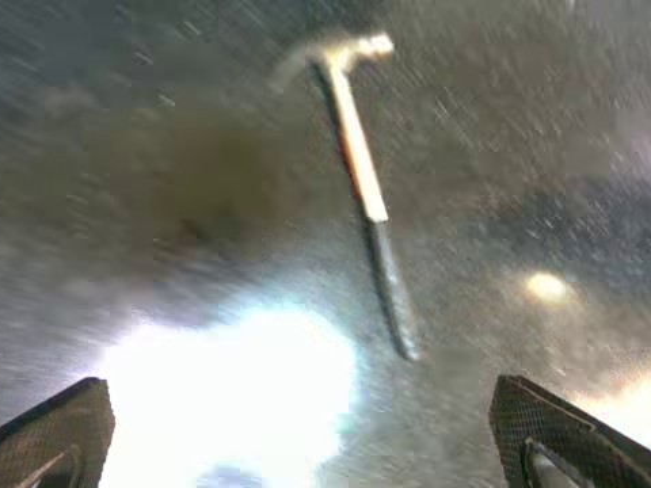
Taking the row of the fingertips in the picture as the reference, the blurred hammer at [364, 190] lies above it.
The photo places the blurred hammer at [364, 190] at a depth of 25.7cm.
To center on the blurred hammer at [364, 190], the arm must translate right.
